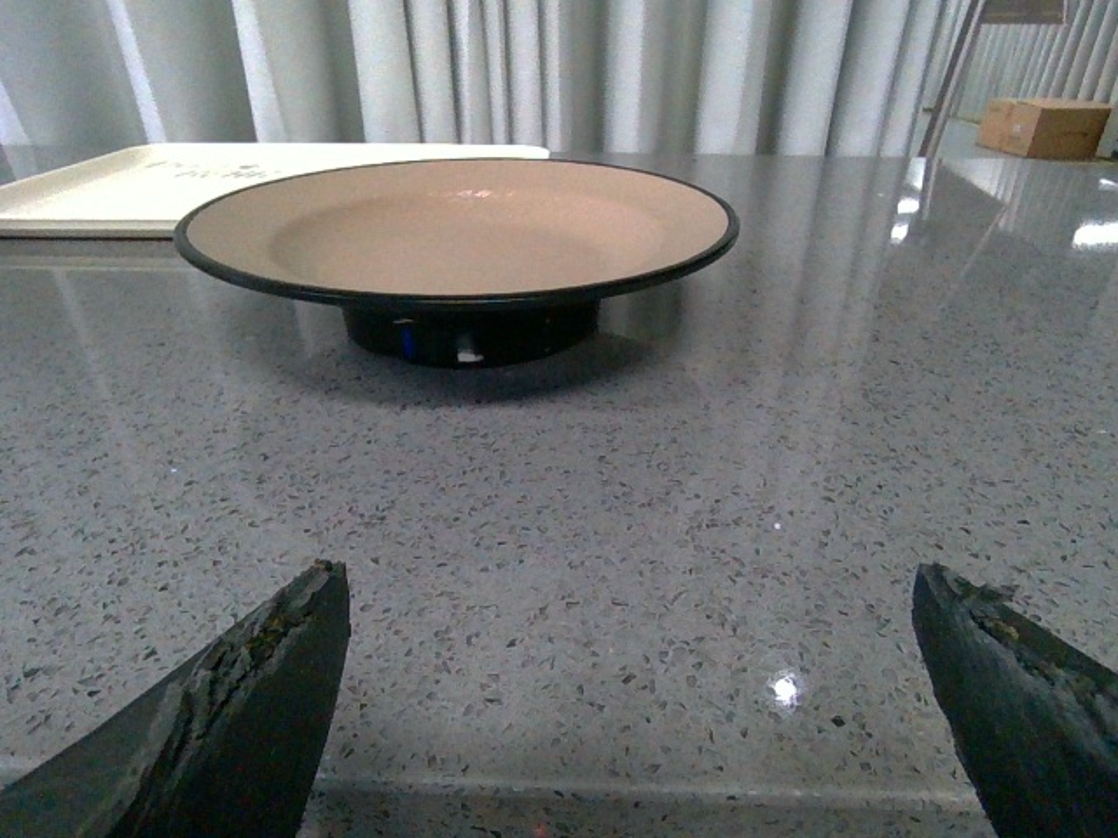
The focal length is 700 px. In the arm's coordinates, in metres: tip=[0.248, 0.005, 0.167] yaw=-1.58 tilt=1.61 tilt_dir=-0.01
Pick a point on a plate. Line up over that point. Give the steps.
Plate: at (432, 248)
Spot straight below the gripper: (611, 804)
Offset right in the image: about -0.072 m
Offset up in the image: about 0.264 m
Image right, in the arm's axes = (cos(yaw), sin(yaw)) = (cos(-1.58), sin(-1.58)) = (-0.009, -1.000)
Image up, in the arm's axes = (-sin(yaw), cos(yaw)) = (1.000, -0.009)
Move = offset right * image right + offset up * image up = -0.072 * (-0.009, -1.000) + 0.264 * (1.000, -0.009) = (0.265, 0.070) m
Target = tip + move = (0.248, 0.005) + (0.265, 0.070) = (0.513, 0.075) m
Length of the move = sqrt(0.265^2 + 0.070^2) = 0.274 m
Lined up already (within 0.02 m)? 0.274 >= 0.02, so no
